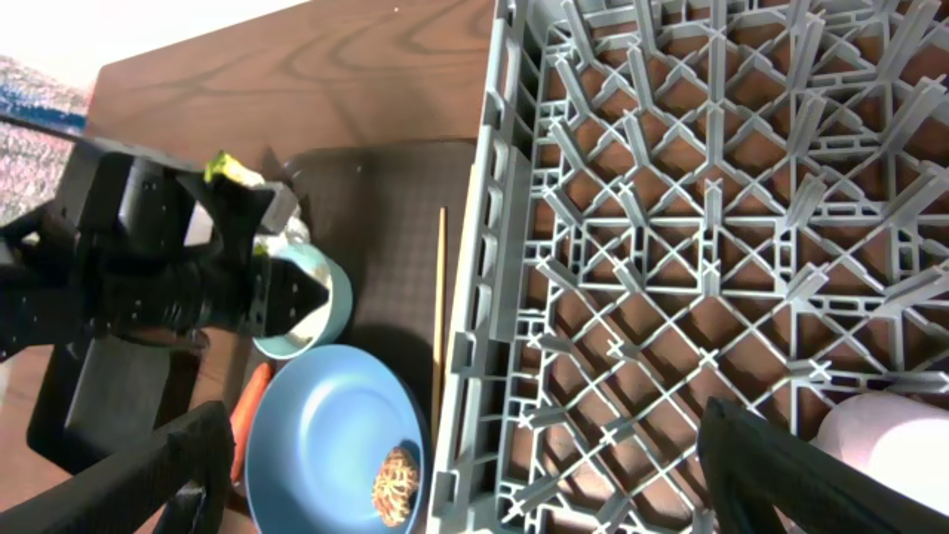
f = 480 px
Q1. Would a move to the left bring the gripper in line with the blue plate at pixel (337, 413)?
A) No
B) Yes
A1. B

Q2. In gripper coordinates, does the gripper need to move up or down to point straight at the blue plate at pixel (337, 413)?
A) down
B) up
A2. A

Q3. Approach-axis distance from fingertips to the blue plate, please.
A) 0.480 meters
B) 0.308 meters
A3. B

